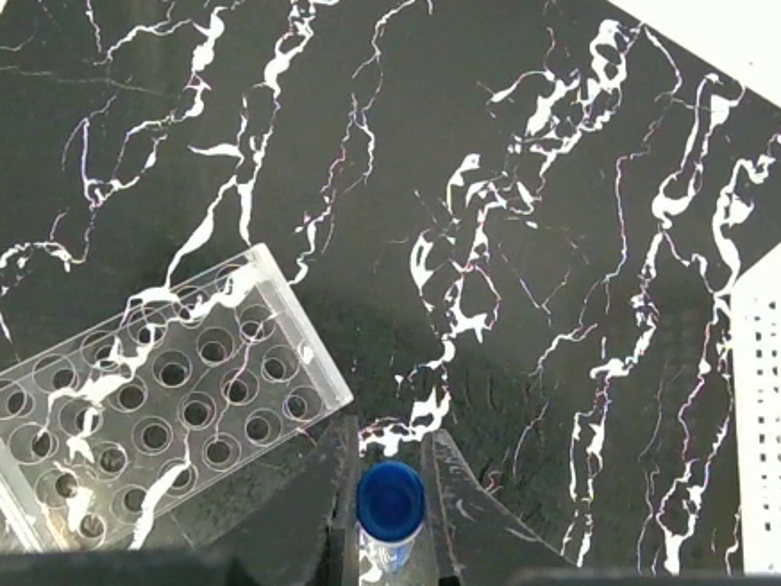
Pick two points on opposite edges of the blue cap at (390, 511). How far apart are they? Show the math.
Physical span ≈ 1.4 cm
Edge pixels: (390, 461), (390, 542)
Span in pixels = 542 - 461 = 81 px
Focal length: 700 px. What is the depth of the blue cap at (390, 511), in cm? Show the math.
Depth = focal length * physical span / span in pixels = 700 * 1.4 / 81 = 12.1 cm
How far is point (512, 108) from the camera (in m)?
0.37
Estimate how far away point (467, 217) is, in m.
0.35
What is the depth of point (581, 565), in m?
0.08
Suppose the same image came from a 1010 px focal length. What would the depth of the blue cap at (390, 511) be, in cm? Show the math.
Depth = focal length * physical span / span in pixels = 1010 * 1.4 / 81 = 17.5 cm
